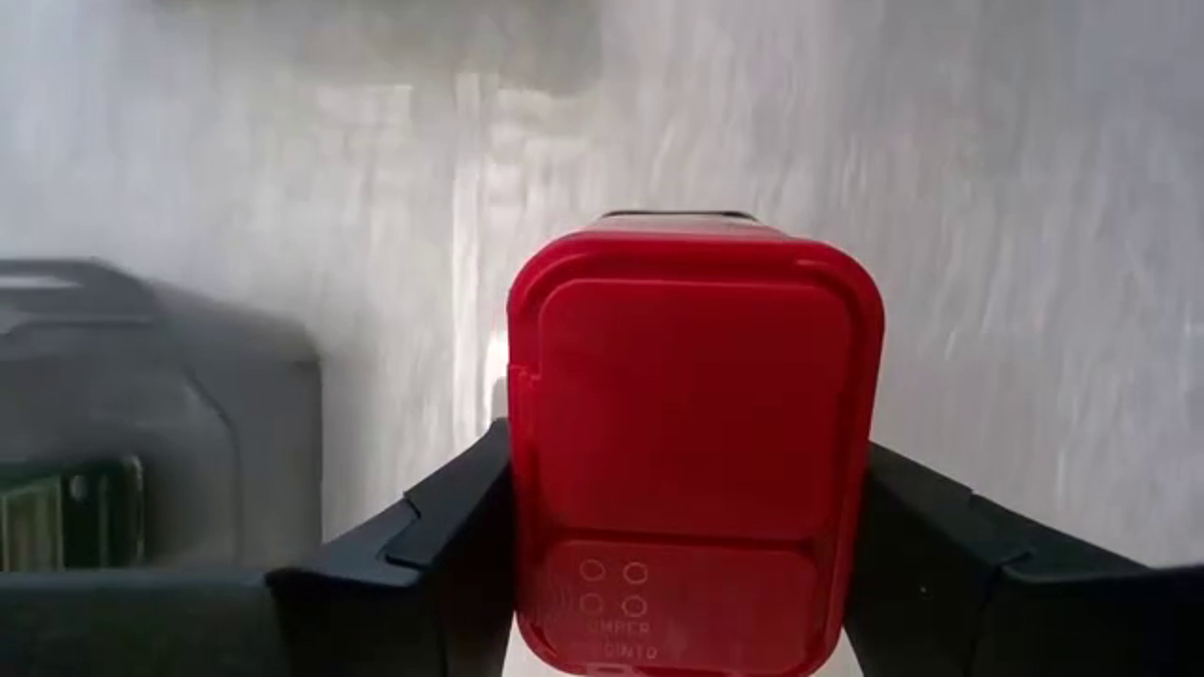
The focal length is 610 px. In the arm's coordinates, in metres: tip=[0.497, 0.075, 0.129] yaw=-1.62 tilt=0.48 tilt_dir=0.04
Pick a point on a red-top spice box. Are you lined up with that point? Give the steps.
Red-top spice box: at (695, 442)
Where the gripper would land: (663, 451)
Error right in the image ~ 0.003 m
Error up in the image ~ 0.003 m
Image right, in the arm's axes = (cos(yaw), sin(yaw)) = (cos(-1.62), sin(-1.62)) = (-0.049, -0.999)
Image up, in the arm's axes = (-sin(yaw), cos(yaw)) = (0.999, -0.049)
Move = error right * image right + error up * image up = 0.003 * (-0.049, -0.999) + 0.003 * (0.999, -0.049) = (0.003, -0.003) m
Target = tip + move = (0.497, 0.075) + (0.003, -0.003) = (0.500, 0.072) m
Distance to move = sqrt(0.003**2 + (-0.003)**2) = 0.004 m
Lined up (within 0.02 m)? 0.004 < 0.02, so yes
